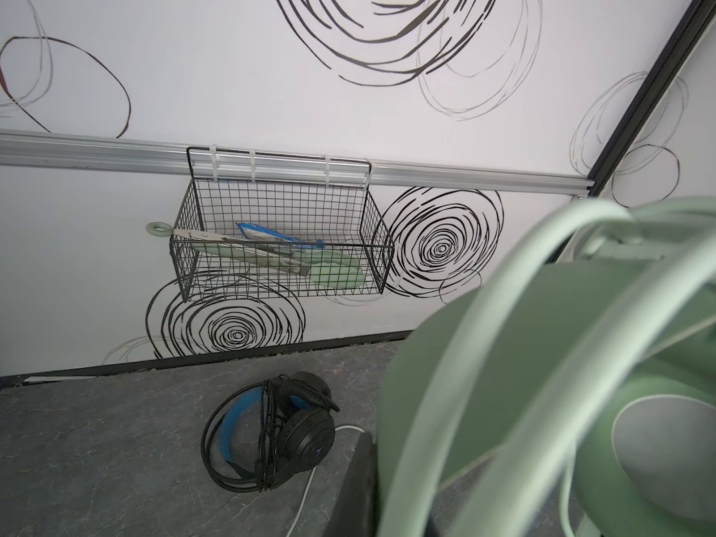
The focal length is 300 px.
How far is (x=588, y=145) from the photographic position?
23.28 inches

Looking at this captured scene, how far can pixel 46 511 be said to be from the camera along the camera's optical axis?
466 mm

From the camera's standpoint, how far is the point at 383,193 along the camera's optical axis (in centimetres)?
57.1

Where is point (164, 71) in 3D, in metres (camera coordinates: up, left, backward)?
(0.232, 0.242, -0.402)

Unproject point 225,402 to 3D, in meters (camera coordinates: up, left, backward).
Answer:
(-0.234, 0.245, -0.578)

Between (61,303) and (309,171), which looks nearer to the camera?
(309,171)

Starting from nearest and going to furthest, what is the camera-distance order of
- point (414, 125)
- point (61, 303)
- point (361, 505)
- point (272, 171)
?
point (361, 505) → point (272, 171) → point (414, 125) → point (61, 303)

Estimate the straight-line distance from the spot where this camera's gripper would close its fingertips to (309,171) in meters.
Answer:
0.437

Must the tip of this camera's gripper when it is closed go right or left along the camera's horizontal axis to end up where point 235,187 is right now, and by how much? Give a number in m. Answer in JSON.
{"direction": "left", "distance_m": 0.193}

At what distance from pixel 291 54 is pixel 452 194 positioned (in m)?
0.362

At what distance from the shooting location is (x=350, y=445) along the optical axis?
573 mm

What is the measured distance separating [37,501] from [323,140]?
65.8 cm

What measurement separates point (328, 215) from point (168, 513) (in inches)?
19.71

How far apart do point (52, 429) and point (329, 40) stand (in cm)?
73.5

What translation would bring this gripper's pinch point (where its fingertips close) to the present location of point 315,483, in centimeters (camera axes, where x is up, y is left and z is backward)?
(-29.6, 7.9, -42.8)

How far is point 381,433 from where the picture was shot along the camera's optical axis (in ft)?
0.263

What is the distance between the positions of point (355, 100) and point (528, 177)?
383mm

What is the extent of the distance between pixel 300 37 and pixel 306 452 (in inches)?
22.27

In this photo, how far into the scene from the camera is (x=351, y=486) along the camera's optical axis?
0.071 m

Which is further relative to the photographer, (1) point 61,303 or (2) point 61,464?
(1) point 61,303

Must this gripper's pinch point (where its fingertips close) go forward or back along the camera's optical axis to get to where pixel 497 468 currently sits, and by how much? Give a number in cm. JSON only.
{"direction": "back", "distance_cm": 4.3}

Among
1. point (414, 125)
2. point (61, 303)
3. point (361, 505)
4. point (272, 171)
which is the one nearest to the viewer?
point (361, 505)

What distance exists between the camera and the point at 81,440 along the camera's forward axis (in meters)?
0.538

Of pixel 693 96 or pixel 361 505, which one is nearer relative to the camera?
pixel 361 505

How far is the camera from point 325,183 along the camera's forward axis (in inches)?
19.47

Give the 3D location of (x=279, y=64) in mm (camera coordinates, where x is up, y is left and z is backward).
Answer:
(256, 104, -415)

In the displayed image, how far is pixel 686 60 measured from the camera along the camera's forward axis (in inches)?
19.29
